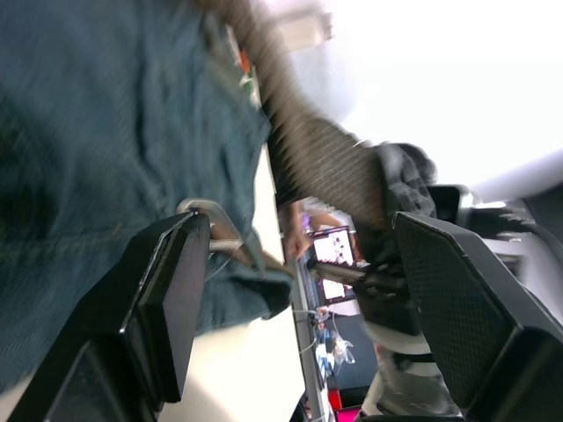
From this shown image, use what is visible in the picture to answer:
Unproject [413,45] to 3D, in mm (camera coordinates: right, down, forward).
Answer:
(342, -420, 860)

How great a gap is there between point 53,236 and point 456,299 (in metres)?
0.11

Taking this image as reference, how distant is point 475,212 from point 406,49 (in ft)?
2.75

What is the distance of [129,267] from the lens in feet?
0.21

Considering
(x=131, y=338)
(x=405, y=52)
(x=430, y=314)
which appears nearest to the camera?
(x=131, y=338)

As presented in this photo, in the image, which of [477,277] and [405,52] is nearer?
[477,277]

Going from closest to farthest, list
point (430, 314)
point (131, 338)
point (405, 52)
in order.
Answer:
point (131, 338) → point (430, 314) → point (405, 52)

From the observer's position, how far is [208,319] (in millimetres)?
231

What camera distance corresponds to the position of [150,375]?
0.06m

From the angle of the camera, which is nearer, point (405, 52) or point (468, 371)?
point (468, 371)

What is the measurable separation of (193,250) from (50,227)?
50 mm

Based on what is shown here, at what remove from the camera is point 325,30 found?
2.588ft

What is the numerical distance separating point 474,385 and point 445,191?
5.14 inches

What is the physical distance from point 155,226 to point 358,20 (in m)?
0.87

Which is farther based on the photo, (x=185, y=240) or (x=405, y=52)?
(x=405, y=52)

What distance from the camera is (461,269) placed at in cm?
6.8

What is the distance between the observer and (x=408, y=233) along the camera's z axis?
95 millimetres

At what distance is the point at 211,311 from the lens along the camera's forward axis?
235 mm

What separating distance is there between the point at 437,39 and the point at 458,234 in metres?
0.97

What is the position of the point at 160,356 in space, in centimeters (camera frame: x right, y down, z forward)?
(-2.2, 2.7, 6.4)

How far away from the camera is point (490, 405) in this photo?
0.06 meters

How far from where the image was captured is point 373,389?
276 millimetres

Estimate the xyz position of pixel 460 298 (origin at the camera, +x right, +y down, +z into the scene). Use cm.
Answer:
(3.6, 1.8, 6.8)
